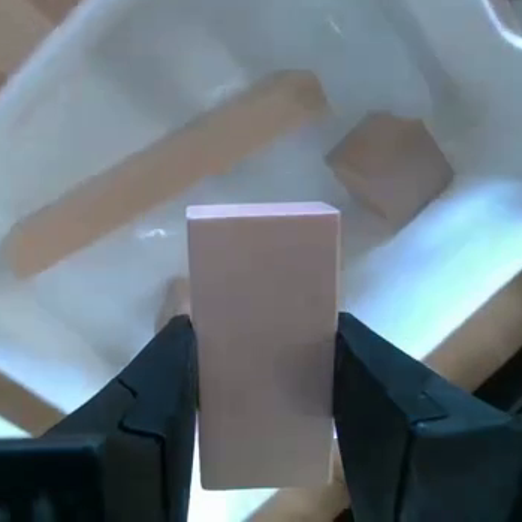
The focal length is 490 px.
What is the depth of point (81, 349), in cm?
21.6
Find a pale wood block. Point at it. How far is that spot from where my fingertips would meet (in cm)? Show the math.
Where the fingertips would meet: at (259, 336), depth: about 10.9 cm
Pale wood block: at (199, 150), depth: about 18.1 cm
Ahead = object depth - fingertip depth = 18.1 - 10.9 = 7.2 cm
Right of the fingertips: about -1.5 cm
Down from the fingertips: about -5.7 cm
Total distance = sqrt(ahead^2 + right^2 + down^2) = sqrt(7.2^2 + (-1.5)^2 + (-5.7)^2) = 9.3 cm
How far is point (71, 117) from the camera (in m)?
0.182
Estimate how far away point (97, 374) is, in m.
0.222
